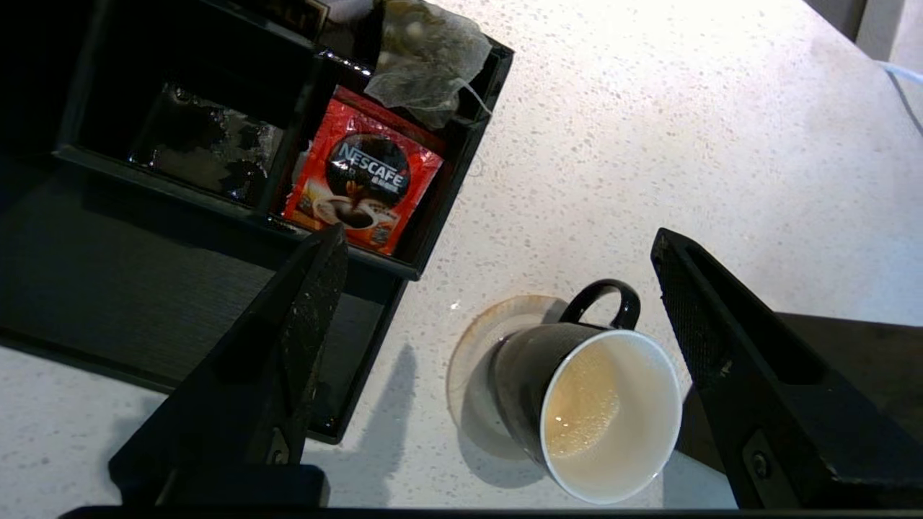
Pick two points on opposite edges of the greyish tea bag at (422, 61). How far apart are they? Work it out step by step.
Actual size ≈ 4.3 cm
Edges: (382, 42), (468, 83)
Size in the image = sqrt((468 - 382)^2 + (83 - 42)^2) = 95 px
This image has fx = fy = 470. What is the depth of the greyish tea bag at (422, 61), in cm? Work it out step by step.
Depth = focal length * actual size / size in the image = 470 * 4.3 / 95 = 21.3 cm
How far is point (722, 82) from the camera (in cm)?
40.7
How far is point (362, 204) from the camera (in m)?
0.257
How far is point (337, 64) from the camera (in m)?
0.216
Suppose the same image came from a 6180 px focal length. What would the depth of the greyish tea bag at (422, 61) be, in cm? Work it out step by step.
Depth = focal length * actual size / size in the image = 6180 * 4.3 / 95 = 279.7 cm
